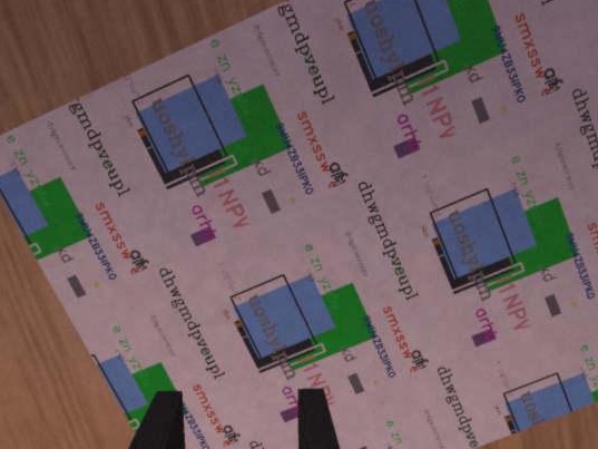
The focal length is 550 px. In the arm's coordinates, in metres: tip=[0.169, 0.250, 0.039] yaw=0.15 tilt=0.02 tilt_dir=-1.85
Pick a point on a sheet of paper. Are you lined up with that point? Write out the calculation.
Sheet of paper: at (362, 198)
Spot straight below the gripper: (257, 272)
Gap right in the image: about 0.043 m
Gap up in the image: about 0.031 m
Image right, in the arm's axes = (cos(yaw), sin(yaw)) = (cos(0.15), sin(0.15)) = (0.989, 0.149)
Image up, in the arm's axes = (-sin(yaw), cos(yaw)) = (-0.149, 0.989)
Move = gap right * image right + gap up * image up = 0.043 * (0.989, 0.149) + 0.031 * (-0.149, 0.989) = (0.038, 0.037) m
Goal = tip + move = (0.169, 0.250) + (0.038, 0.037) = (0.207, 0.287) m
Length of the move = sqrt(0.038^2 + 0.037^2) = 0.053 m
Lined up (within 0.02 m)? 0.053 >= 0.02, so no
